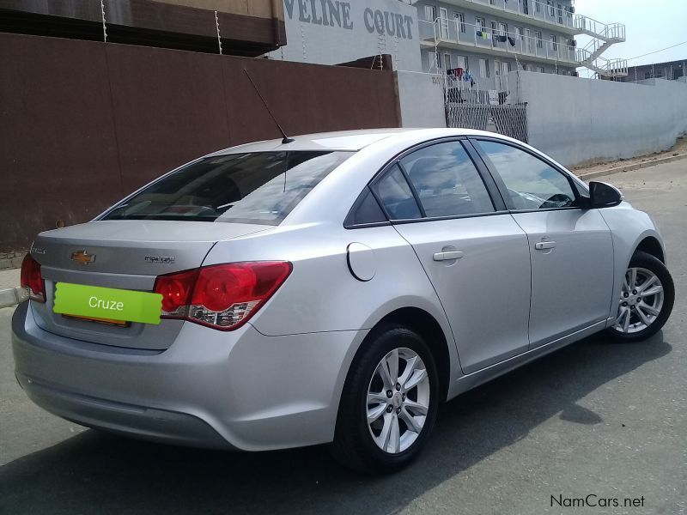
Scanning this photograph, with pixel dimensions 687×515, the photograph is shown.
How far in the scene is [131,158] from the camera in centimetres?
1180

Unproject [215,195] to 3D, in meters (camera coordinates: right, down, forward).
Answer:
(-0.61, -0.30, 3.47)

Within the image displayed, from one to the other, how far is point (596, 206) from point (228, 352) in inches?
110

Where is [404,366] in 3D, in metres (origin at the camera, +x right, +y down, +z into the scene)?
(0.28, 0.49, 3.28)

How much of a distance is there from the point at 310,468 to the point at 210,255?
1202 millimetres

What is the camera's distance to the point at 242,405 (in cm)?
269

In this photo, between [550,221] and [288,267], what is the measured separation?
6.59ft

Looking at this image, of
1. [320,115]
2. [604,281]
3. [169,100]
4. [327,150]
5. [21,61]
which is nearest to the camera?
[327,150]

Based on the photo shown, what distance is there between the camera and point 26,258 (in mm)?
3408

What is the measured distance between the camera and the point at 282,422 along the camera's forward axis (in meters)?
2.78

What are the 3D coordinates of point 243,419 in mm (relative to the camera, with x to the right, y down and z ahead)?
(-368, 596, 2689)

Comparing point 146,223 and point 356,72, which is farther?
point 356,72

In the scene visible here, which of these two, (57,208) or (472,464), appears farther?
(57,208)

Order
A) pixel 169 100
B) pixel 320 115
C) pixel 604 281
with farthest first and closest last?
pixel 320 115
pixel 169 100
pixel 604 281

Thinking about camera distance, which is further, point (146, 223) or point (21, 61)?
point (21, 61)

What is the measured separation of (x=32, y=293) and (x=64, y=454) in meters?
0.87

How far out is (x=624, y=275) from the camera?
4.82 m

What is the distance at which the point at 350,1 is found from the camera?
26.0 meters

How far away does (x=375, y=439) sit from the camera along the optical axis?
3.13 m

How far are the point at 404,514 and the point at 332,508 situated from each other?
0.29m

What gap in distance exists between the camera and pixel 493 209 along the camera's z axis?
3.94m

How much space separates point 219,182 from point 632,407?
251cm

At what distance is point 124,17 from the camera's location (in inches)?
535
